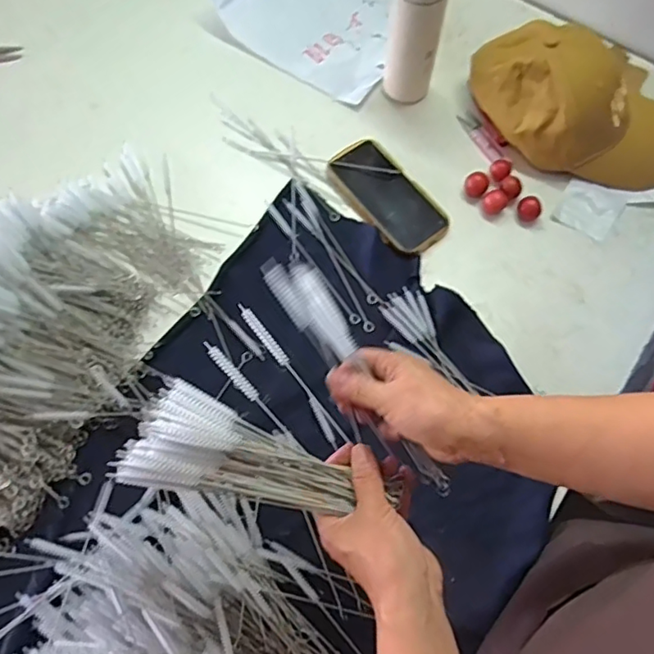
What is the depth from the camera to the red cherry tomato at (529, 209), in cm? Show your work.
Opposite edges: (529, 195), (529, 223)
Physical span across the view ≈ 3.6 cm
Apparent span = 223 − 195 = 28 px
Focal length ≈ 570 px
Depth = focal length × physical span / apparent span = 570 × 3.6 / 28 = 73.3 cm
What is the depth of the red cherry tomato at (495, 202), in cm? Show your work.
Opposite edges: (504, 192), (483, 213)
Physical span across the view ≈ 3.7 cm
Apparent span = √((504 − 483)² + (213 − 192)²) = 30 px
Depth = focal length × physical span / apparent span = 570 × 3.7 / 30 = 70.3 cm
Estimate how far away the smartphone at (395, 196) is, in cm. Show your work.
Opposite edges: (340, 151), (433, 245)
Physical span across the view ≈ 17.0 cm
Apparent span = √((433 − 340)² + (245 − 151)²) = 132 px
Depth = focal length × physical span / apparent span = 570 × 17.0 / 132 = 73.4 cm
